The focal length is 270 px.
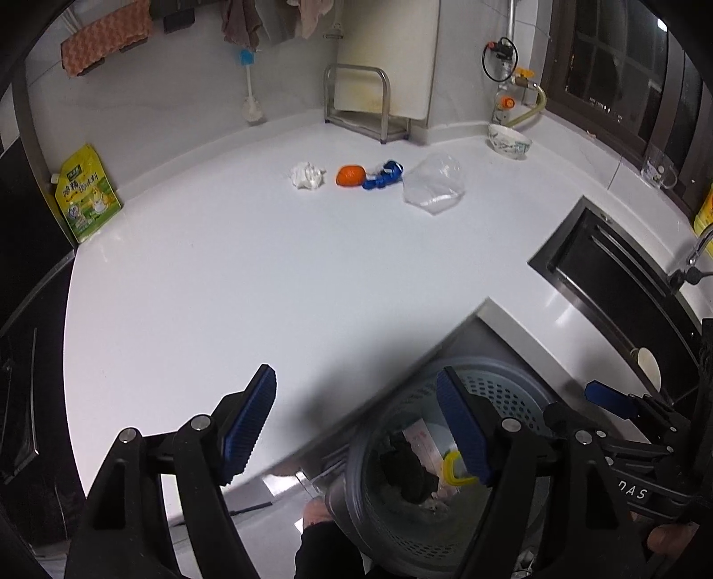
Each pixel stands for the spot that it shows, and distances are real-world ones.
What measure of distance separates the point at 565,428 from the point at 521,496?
0.121 meters

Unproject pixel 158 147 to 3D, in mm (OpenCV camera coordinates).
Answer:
(-412, -314, 389)

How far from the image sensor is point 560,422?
12.5 centimetres

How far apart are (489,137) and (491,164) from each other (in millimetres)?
120

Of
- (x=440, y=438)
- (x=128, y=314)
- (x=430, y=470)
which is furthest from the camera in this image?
(x=440, y=438)

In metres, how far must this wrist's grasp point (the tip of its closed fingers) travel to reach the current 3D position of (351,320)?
0.118

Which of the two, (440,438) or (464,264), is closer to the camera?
(464,264)

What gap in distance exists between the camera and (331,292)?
266 mm

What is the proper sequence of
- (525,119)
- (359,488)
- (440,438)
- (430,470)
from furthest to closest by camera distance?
(525,119)
(440,438)
(430,470)
(359,488)

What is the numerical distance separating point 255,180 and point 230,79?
0.911ft

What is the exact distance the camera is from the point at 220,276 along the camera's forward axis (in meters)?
0.276

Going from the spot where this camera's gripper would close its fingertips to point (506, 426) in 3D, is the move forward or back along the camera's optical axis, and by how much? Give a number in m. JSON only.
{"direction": "back", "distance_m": 0.060}

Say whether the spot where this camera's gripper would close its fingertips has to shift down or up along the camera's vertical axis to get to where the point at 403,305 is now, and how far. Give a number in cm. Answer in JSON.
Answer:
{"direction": "up", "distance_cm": 2.9}

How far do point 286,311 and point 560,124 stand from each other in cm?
79.0

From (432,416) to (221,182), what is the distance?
0.578 m

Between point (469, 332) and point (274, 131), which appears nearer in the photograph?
point (469, 332)

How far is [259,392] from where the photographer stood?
0.096m

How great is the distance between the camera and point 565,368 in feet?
0.704

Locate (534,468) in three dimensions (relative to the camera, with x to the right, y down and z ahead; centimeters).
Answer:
(4.8, 4.6, 5.2)

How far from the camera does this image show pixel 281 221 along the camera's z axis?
334mm

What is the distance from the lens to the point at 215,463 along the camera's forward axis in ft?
0.200

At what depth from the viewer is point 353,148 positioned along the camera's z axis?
1.594 ft

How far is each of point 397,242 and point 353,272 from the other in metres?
0.071

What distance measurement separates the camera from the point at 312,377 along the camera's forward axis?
21.4 centimetres

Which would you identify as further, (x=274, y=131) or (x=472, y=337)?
(x=274, y=131)

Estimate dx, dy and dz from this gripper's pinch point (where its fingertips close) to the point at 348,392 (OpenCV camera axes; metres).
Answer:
(-0.006, 0.039, 0.076)

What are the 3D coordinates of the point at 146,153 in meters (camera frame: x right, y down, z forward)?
(-0.435, -0.301, 0.377)
